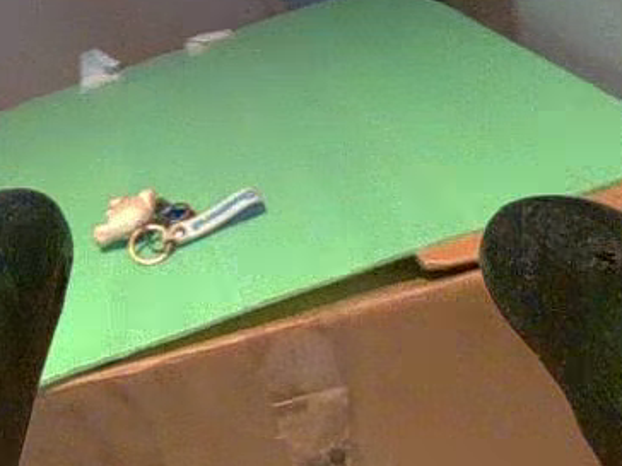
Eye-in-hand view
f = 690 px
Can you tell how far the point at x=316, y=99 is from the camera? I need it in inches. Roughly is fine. The point at x=316, y=99 sits about 22 in away.
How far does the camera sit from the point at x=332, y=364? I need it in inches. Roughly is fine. Approximately 15 in.
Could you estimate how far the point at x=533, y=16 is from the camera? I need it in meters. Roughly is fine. Somewhere near 0.58 m.
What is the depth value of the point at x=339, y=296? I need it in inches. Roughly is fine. The camera is 15 in from the point at x=339, y=296.
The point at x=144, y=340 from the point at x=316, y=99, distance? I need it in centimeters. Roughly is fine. About 27 cm.
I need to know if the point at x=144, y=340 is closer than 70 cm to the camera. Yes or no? Yes
